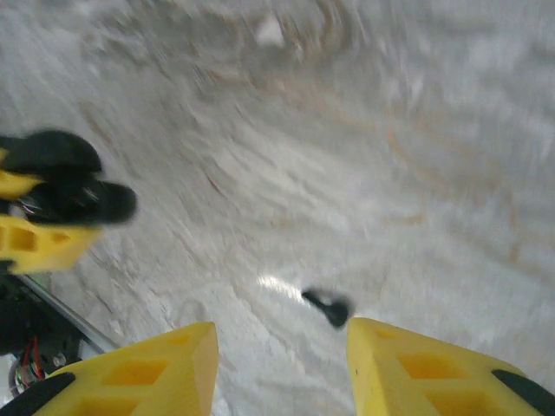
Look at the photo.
1. In this picture, how far from the camera is the spot at 301,26?
213 mm
2. What's the distance from my viewpoint to the spot at 465,256?
174 mm
3. Estimate the extra distance from the camera to the spot at 110,175 compared with the spot at 375,14.
129 mm
4. The spot at 444,150: less than 120 mm from camera?
No
5. What's the distance to the spot at 106,256 from the camera position?
329 mm
6. Tell me the distance from the viewpoint to the spot at 173,281.
283 mm
